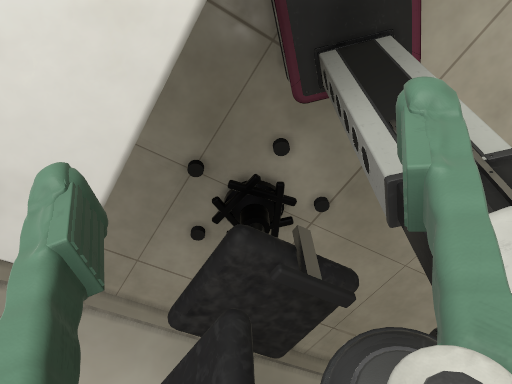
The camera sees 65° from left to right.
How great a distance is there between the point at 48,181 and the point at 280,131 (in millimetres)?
1469

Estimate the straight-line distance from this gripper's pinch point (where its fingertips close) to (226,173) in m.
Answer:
1.540

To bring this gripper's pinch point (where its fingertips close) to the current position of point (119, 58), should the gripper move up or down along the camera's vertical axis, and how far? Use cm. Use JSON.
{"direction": "up", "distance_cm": 19.1}

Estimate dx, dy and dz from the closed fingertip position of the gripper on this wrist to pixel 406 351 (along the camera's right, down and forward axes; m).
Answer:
(0.095, 0.106, 0.105)

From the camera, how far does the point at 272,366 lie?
7.676 ft

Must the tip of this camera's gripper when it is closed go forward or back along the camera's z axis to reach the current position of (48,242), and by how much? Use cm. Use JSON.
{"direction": "back", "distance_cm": 3.1}

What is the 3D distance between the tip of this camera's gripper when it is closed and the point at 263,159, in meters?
1.509

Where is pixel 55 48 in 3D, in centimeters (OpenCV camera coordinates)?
(-29.7, -21.3, 60.1)

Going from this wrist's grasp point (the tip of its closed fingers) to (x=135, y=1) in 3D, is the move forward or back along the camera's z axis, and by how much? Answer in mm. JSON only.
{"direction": "forward", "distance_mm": 433}

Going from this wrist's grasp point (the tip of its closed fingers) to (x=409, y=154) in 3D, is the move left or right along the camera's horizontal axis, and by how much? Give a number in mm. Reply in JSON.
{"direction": "right", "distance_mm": 42}

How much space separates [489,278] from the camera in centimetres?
6.8

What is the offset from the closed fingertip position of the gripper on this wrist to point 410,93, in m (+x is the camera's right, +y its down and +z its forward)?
(0.049, -0.016, -0.022)

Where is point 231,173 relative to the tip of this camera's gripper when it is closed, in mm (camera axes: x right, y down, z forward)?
(-96, -65, 1536)

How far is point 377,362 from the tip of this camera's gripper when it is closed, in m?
0.171

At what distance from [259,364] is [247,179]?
1198mm

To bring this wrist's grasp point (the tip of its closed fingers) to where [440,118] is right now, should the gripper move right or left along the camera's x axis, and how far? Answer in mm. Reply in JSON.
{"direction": "right", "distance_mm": 54}

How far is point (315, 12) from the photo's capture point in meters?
1.081

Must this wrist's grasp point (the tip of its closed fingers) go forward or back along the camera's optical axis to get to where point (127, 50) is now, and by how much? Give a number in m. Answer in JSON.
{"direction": "forward", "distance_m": 0.473}

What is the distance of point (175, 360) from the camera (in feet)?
6.682

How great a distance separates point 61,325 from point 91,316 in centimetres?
209.8
